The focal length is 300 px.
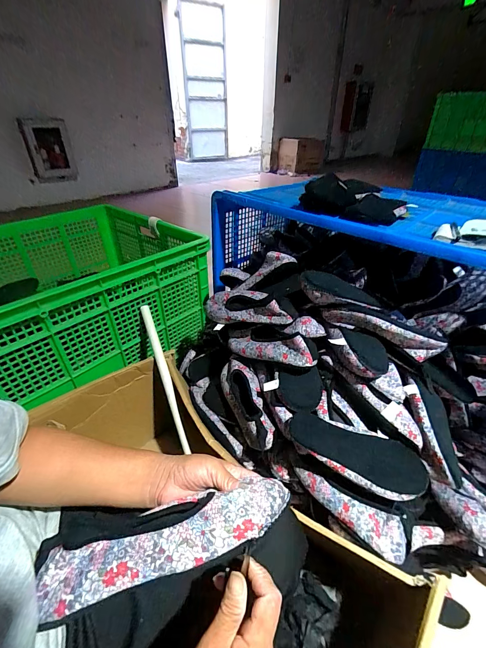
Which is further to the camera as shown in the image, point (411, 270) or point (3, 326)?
point (411, 270)

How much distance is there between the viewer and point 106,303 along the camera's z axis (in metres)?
0.758

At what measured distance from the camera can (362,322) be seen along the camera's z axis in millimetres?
641

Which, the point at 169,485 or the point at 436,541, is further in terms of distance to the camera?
the point at 436,541

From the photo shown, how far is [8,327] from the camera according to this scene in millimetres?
619

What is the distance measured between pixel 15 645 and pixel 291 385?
1.634 feet

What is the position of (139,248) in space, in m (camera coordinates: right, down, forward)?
(-0.419, -0.304, 1.203)

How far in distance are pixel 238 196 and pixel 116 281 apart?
15.45 inches

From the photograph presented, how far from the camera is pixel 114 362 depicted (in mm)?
846

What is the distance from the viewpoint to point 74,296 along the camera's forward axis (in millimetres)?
693

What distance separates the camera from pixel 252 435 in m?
0.596

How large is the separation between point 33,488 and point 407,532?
1.852 ft

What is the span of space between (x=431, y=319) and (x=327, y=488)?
576 mm

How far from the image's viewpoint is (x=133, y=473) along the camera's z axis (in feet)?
1.226

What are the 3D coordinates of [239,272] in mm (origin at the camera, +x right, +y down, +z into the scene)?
(-11, -149, 864)

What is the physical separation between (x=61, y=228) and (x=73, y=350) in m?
0.694

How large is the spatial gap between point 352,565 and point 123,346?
0.751m

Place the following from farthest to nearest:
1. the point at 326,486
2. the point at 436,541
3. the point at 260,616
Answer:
the point at 436,541 > the point at 326,486 > the point at 260,616

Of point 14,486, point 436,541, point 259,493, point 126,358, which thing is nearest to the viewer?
point 259,493

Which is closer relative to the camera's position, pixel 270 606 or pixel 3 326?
pixel 270 606

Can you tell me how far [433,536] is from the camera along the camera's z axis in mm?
605

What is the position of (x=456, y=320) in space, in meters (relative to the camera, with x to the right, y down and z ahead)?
(0.593, -0.010, 0.829)

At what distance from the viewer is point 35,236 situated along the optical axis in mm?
1139
